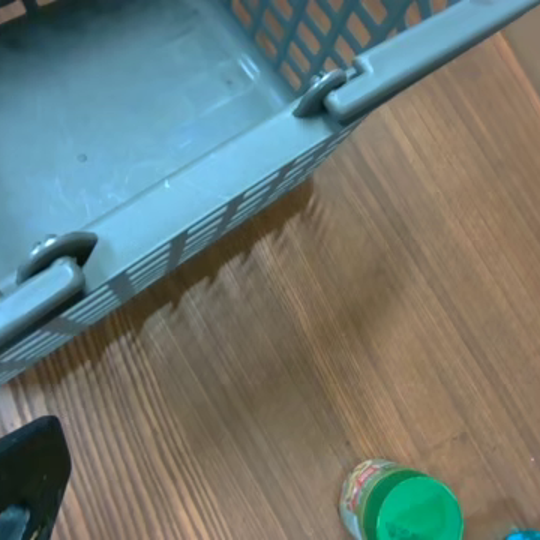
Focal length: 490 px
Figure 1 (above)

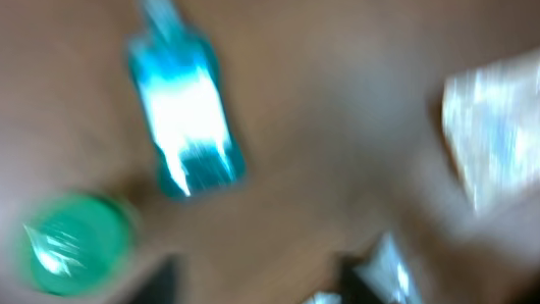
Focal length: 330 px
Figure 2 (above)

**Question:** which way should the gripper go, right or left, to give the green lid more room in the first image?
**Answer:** left

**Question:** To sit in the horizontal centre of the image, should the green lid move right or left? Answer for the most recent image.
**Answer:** right

